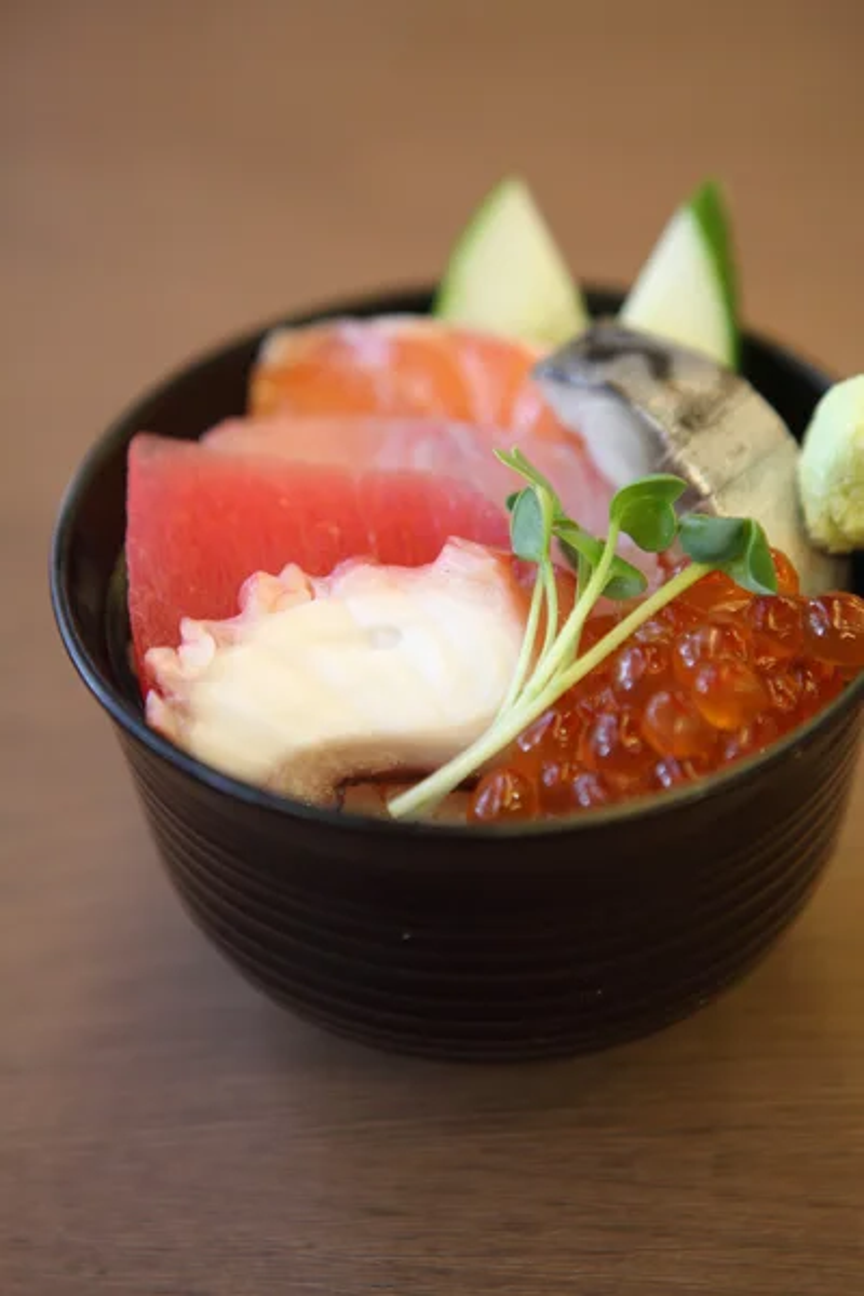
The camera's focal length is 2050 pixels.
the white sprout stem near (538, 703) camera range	24.0 cm
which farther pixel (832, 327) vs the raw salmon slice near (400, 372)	pixel (832, 327)
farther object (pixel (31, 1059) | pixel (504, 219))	pixel (504, 219)
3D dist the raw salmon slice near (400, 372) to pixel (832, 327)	12.1 cm
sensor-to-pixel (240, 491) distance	27.2 cm
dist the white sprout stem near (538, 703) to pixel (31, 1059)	9.7 cm
